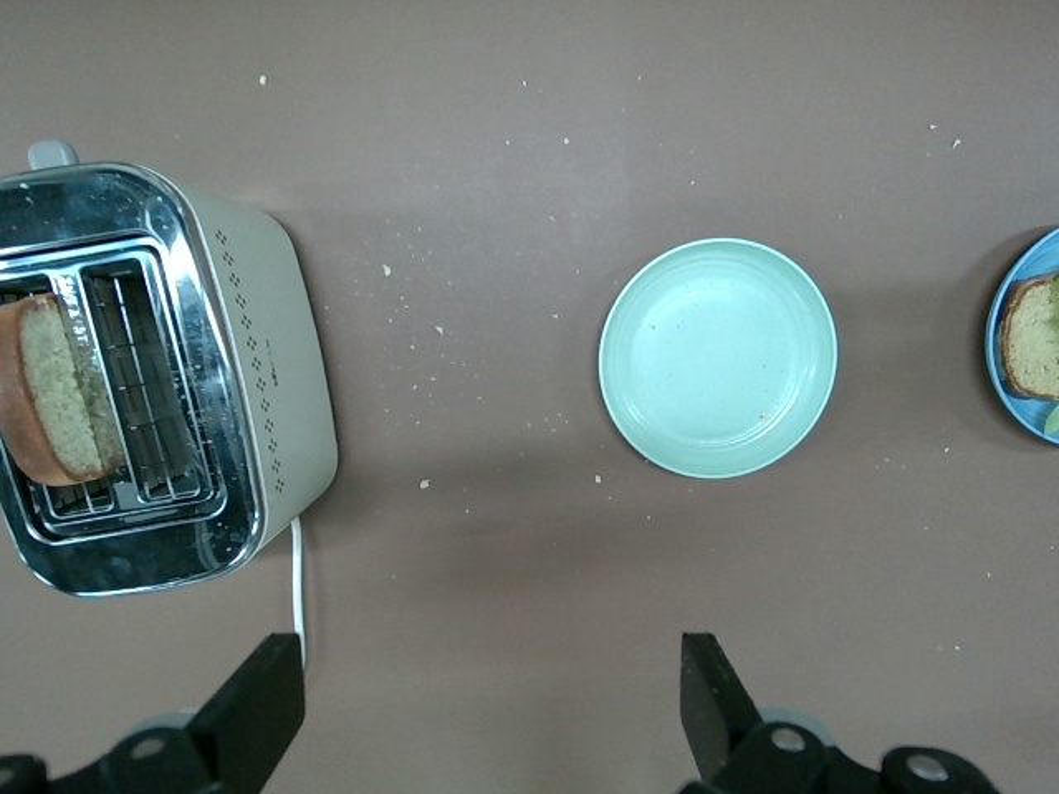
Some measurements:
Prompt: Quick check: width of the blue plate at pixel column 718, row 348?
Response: 19.8 cm

